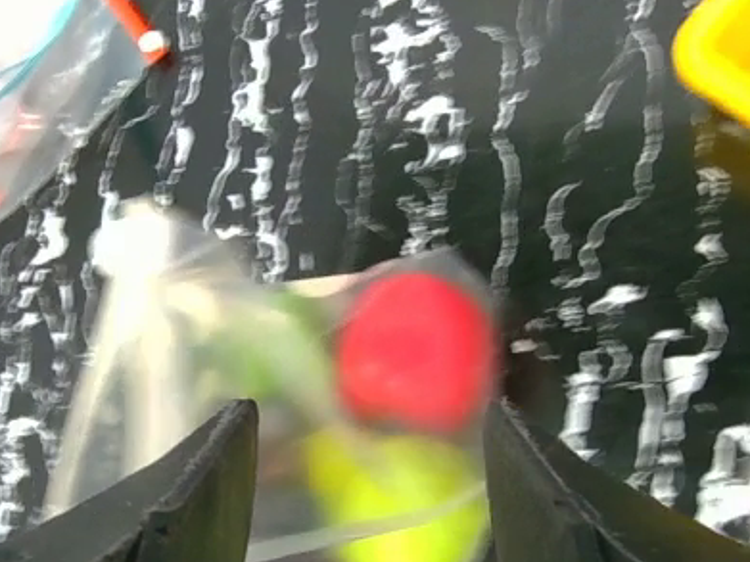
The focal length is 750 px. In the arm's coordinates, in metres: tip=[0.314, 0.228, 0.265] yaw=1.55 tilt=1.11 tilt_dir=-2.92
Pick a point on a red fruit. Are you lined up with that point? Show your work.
Red fruit: pixel (415, 346)
Where the gripper would land if it went straight down: (598, 443)
Gap right in the image ≈ -0.067 m
Gap up in the image ≈ 0.045 m
Image right, in the arm's axes = (cos(yaw), sin(yaw)) = (cos(1.55), sin(1.55)) = (0.021, 1.000)
Image up, in the arm's axes = (-sin(yaw), cos(yaw)) = (-1.000, 0.021)
Move = gap right * image right + gap up * image up = -0.067 * (0.021, 1.000) + 0.045 * (-1.000, 0.021) = (-0.046, -0.066) m
Goal = tip + move = (0.314, 0.228) + (-0.046, -0.066) = (0.268, 0.162) m
Length of the move = sqrt((-0.046)^2 + (-0.066)^2) = 0.080 m
Lined up (within 0.02 m)? 0.080 >= 0.02, so no
